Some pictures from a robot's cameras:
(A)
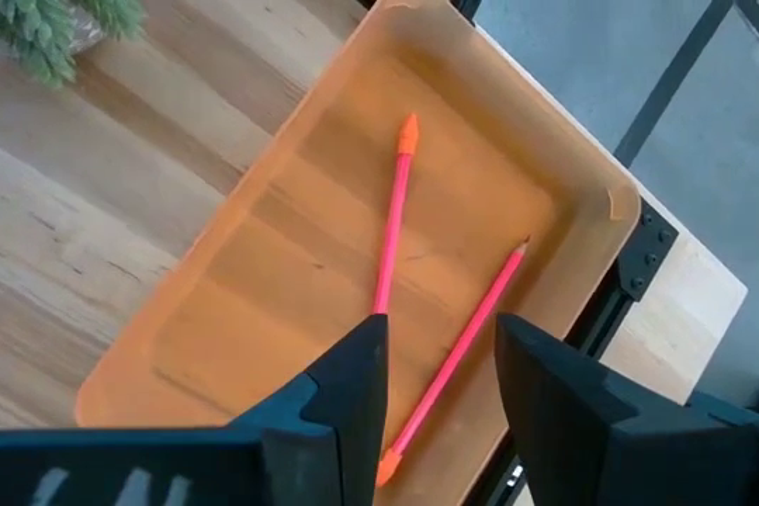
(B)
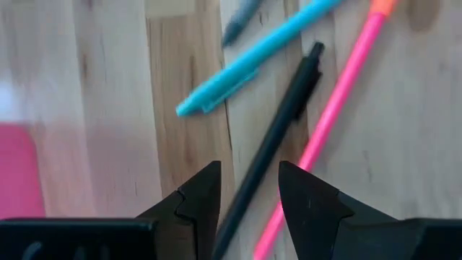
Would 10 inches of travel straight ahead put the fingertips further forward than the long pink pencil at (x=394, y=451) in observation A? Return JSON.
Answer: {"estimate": true}
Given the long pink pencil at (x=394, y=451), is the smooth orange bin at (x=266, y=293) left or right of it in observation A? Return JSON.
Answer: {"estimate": "left"}
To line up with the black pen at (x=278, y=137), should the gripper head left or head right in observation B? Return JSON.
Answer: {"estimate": "right"}
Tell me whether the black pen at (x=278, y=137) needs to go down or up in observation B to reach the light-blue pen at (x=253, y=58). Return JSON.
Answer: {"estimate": "up"}
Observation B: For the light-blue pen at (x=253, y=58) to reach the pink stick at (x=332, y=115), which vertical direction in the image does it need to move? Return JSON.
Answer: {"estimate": "down"}
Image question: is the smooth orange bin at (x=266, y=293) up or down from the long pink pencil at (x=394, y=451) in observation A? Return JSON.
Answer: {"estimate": "up"}
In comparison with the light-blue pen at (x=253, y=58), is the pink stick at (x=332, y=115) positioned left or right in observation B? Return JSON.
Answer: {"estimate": "right"}
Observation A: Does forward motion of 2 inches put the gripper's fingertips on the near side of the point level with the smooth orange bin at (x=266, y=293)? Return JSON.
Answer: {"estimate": true}
